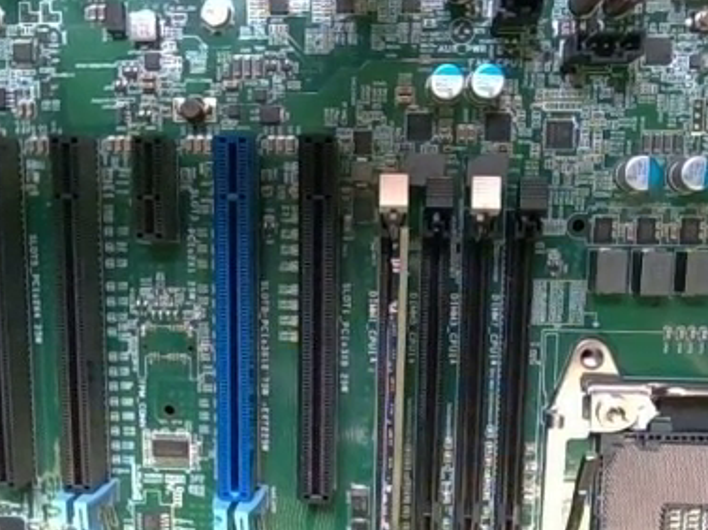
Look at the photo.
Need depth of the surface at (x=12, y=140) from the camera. About 7.3in
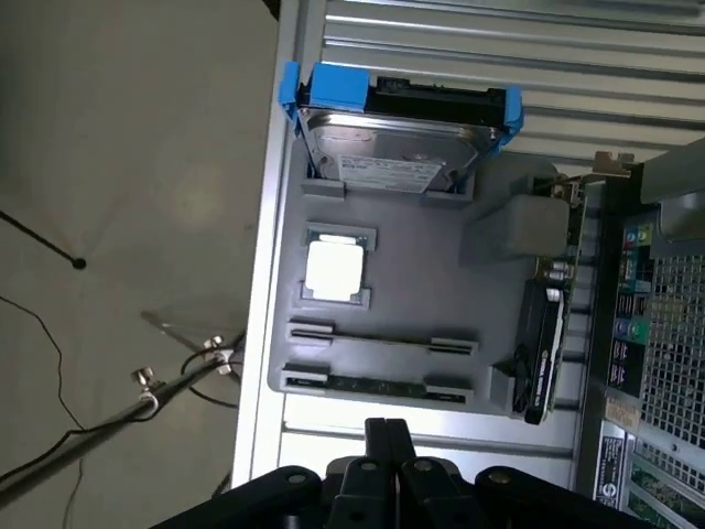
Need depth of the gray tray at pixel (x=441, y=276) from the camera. About 13.7in
